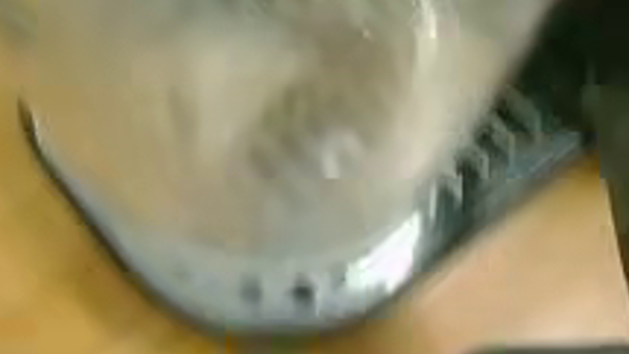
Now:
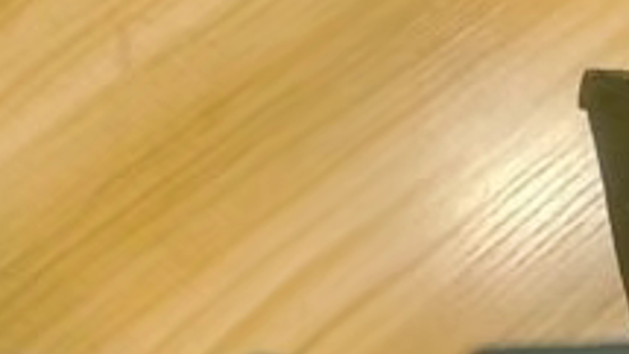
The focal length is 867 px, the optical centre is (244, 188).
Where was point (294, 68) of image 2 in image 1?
out of view
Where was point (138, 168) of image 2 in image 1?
out of view
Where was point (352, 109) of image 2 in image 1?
out of view
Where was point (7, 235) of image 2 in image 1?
out of view
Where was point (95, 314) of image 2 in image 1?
out of view
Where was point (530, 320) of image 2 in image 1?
out of view
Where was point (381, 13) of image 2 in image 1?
out of view
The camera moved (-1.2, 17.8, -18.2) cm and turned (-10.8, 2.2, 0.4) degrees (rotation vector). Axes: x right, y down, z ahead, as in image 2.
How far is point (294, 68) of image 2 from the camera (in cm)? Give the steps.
In image 1: out of view, so can't triangulate
Estimated depth ~ 31.4 cm
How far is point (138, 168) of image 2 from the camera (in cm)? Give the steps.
In image 1: out of view, so can't triangulate
Estimated depth ~ 30.6 cm
